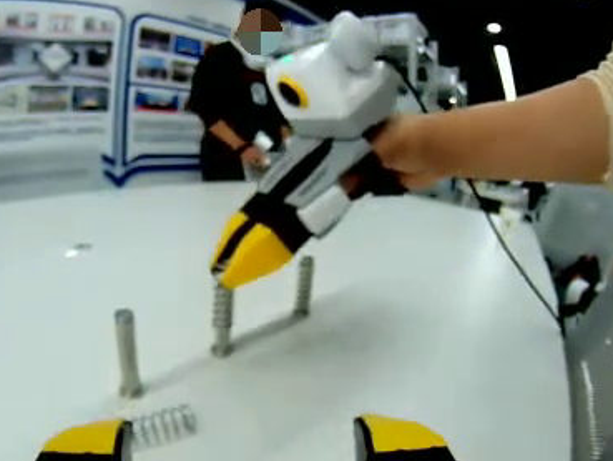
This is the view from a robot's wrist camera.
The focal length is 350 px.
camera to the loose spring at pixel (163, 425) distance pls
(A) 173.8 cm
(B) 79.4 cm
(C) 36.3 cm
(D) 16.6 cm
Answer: D
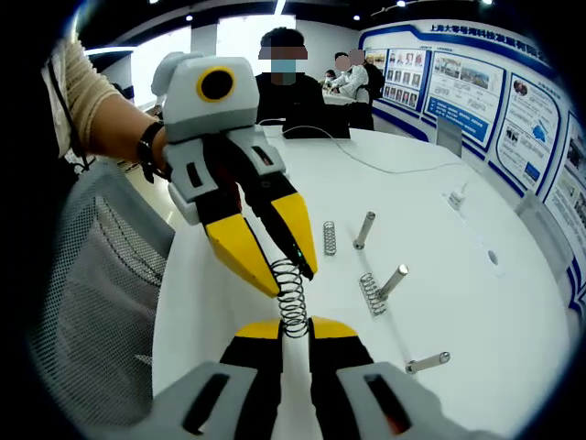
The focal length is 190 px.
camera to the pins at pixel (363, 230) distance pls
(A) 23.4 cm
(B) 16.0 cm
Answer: A
